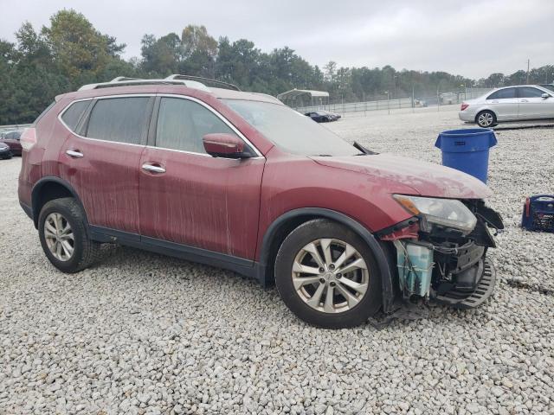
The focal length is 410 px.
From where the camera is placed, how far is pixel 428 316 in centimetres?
294

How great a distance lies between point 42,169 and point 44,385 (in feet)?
7.86

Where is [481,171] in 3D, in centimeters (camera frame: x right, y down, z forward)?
(281, -49, 560)

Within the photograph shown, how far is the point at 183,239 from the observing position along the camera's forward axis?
131 inches

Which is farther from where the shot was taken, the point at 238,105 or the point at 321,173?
the point at 238,105

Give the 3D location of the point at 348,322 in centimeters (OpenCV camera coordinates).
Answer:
(48, 78, 276)

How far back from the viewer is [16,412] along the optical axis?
87.1 inches

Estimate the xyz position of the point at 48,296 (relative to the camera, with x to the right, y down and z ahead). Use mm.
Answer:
(-2032, 795, 3625)

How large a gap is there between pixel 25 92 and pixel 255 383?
59963 millimetres

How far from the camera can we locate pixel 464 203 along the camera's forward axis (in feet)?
9.46

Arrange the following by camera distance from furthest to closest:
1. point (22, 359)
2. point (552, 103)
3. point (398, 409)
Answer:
point (552, 103), point (22, 359), point (398, 409)

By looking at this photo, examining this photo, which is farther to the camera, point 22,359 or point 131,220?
point 131,220

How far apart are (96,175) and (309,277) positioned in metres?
2.22

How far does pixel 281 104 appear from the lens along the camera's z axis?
13.8 ft

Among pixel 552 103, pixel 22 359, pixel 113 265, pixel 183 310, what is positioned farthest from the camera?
pixel 552 103

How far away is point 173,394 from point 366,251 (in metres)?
1.43

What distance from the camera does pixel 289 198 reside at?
2824 mm

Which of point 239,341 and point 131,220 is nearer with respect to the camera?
point 239,341

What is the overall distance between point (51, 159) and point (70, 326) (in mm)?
1788

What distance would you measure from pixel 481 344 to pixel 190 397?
6.02 ft

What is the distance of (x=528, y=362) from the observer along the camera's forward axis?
95.1 inches

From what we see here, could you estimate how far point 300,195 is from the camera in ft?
9.14

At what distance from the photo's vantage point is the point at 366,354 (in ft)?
8.45
